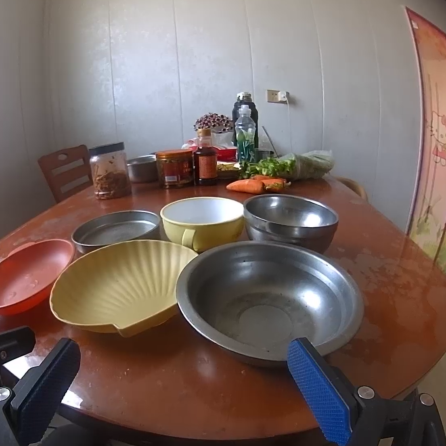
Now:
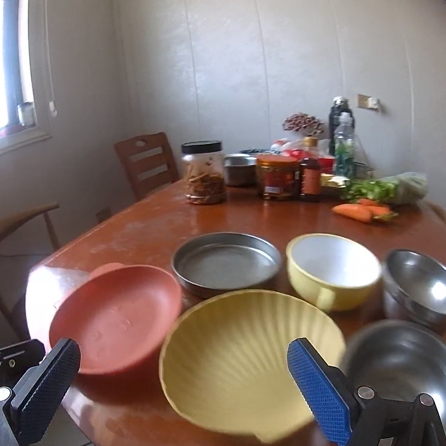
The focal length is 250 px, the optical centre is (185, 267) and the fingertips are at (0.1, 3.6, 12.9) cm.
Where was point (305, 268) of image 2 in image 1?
[171, 218]
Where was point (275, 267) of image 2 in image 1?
[153, 226]
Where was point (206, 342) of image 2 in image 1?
[90, 280]
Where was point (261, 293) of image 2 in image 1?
[135, 241]
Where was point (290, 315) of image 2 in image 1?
[161, 254]
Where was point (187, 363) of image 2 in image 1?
[74, 295]
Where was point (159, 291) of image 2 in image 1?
[61, 256]
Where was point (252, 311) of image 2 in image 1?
[128, 255]
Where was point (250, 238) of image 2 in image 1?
[139, 213]
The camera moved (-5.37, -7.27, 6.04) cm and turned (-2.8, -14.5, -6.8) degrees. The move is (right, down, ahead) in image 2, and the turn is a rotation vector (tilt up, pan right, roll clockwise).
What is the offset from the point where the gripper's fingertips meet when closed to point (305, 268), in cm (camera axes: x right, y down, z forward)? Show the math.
Same point in image 1: (171, 218)
Lens distortion: too large to triangulate
Estimated depth: about 27.9 cm
Right of the camera: about 14.6 cm
Down from the camera: about 0.1 cm
Offset = (right, down, depth) - fingertips = (14.6, 0.1, 27.9) - (0.1, 3.6, 12.9) = (14.5, -3.5, 15.0) cm
Would closing now pinch that exact spot? no
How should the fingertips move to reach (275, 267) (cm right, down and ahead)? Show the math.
Same point in image 1: (153, 226)
Lens distortion: too large to triangulate
Estimated depth: about 27.6 cm
Right of the camera: about 10.5 cm
Down from the camera: about 0.0 cm
Offset = (right, down, depth) - fingertips = (10.5, 0.0, 27.6) - (0.1, 3.6, 12.9) = (10.4, -3.6, 14.7) cm
Would closing now pinch that exact spot? no
